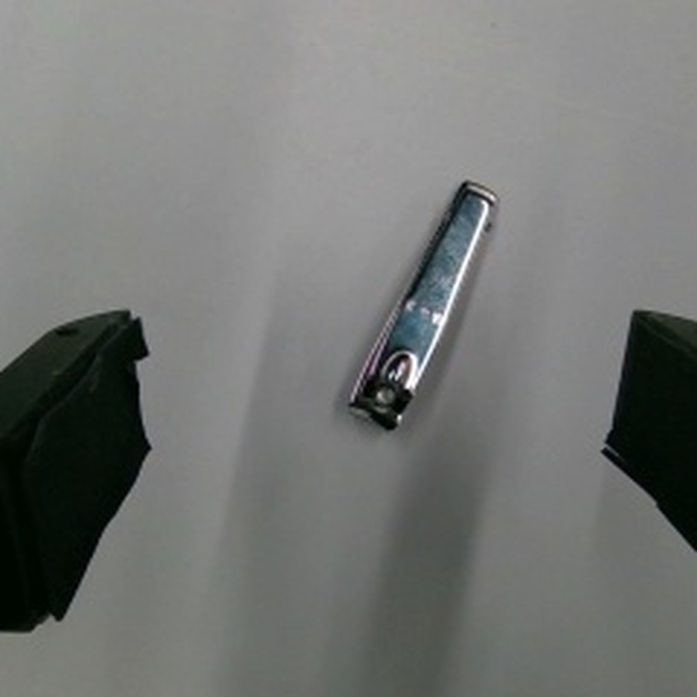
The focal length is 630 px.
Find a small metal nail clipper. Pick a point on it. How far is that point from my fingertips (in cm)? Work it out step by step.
Where the fingertips would meet: pixel (393, 390), depth ≈ 11.4 cm
Small metal nail clipper: pixel (422, 303), depth ≈ 13.4 cm
Ahead = object depth − fingertip depth = 13.4 − 11.4 = 2.0 cm
Right of the fingertips ≈ 0.8 cm
Down from the fingertips ≈ -1.7 cm
Distance = √(ahead² + right² + down²) = √(2.0² + 0.8² + (-1.7)²) = 2.7 cm
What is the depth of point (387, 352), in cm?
13.0
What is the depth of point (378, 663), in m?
0.136
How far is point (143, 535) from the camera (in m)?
0.134
